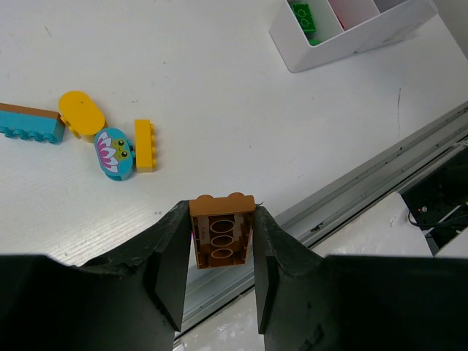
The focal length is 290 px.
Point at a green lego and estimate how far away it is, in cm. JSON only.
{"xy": [301, 10], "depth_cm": 44.0}
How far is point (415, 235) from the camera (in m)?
0.468
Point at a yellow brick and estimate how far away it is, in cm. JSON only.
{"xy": [145, 145], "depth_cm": 36.2}
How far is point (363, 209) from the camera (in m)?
0.470
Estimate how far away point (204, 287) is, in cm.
37.8
